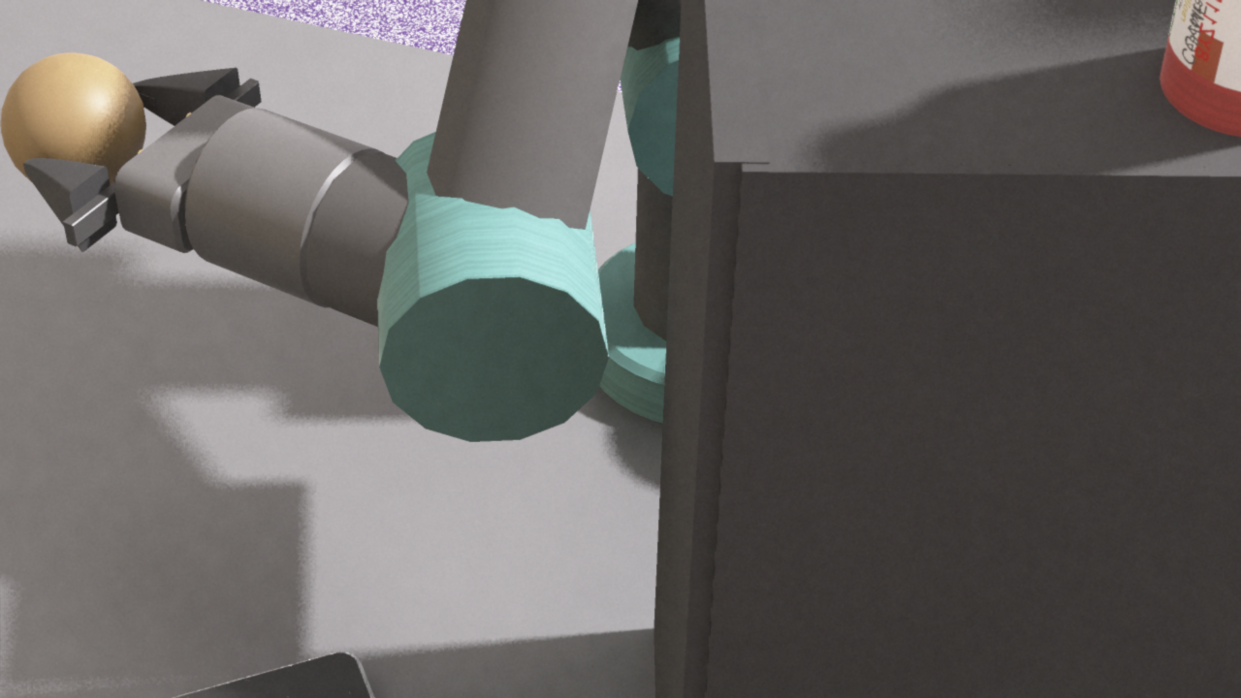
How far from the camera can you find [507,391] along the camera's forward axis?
3.225 feet

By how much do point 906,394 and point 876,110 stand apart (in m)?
0.089

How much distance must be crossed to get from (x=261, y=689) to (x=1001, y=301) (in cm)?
50.0

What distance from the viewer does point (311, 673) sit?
3.495 feet

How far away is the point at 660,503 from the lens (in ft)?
3.357

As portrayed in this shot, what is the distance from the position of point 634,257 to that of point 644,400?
9.0cm

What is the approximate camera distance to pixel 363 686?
106.0 cm

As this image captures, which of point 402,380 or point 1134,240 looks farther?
point 402,380

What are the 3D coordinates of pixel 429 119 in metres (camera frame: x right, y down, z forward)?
(-0.112, -0.134, 1.379)

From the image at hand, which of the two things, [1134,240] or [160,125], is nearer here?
[1134,240]

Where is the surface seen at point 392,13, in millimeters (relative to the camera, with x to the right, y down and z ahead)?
(-249, -367, 2570)

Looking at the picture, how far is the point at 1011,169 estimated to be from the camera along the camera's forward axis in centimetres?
64.1

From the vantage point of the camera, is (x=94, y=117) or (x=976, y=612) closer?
(x=976, y=612)

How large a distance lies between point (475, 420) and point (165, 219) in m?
0.171

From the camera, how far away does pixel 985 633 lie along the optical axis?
2.529 ft

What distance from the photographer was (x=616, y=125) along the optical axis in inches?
54.28

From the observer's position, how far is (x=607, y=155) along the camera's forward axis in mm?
1358
